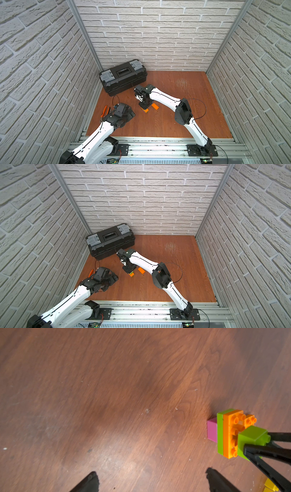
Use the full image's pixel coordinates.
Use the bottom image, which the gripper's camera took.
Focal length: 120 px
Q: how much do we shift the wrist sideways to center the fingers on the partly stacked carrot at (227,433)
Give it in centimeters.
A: Around 10.5 cm right.
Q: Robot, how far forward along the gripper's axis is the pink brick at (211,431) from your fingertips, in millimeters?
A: 95 mm in the pointing direction.
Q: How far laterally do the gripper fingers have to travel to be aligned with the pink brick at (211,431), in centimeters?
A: It comes to 9.6 cm right.
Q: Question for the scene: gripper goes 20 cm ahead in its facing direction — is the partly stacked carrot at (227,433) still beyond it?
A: No
